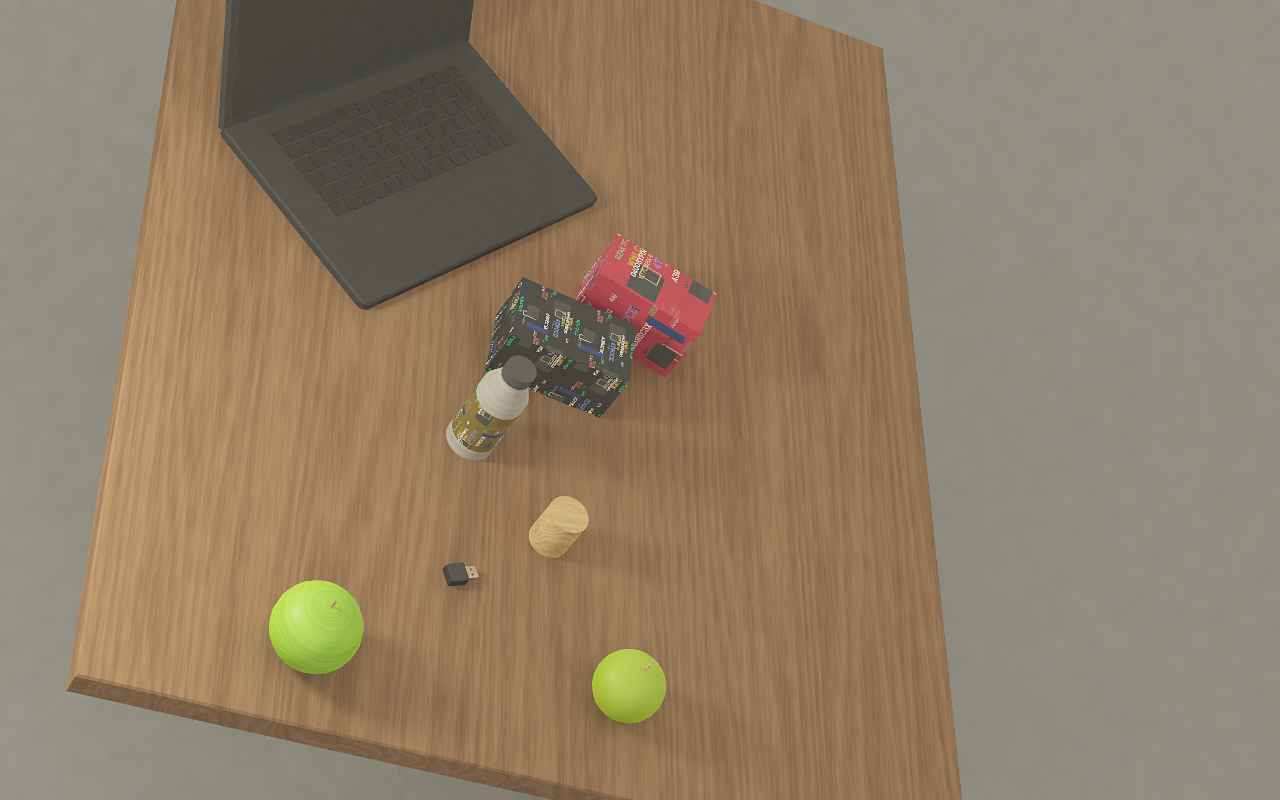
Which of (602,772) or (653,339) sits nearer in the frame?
(602,772)

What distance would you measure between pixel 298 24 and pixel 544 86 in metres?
0.351

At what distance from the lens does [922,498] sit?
246.6cm

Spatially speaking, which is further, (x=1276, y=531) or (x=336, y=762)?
(x=1276, y=531)

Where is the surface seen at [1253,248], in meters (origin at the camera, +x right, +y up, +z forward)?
(1.097, 0.271, 4.148)

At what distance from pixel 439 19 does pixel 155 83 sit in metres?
0.821

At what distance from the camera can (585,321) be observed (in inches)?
90.11

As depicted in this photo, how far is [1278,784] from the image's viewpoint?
340.1cm

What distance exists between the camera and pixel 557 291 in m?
2.388

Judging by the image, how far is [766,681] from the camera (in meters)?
2.224

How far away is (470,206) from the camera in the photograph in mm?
2381

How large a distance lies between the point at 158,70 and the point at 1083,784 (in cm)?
160.9

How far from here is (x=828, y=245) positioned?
262.7cm

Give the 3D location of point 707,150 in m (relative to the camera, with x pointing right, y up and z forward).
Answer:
(0.076, 0.282, 2.622)

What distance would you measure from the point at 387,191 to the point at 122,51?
0.972 m

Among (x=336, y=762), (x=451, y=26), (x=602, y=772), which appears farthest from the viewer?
(x=336, y=762)

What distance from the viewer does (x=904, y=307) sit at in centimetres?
262.7
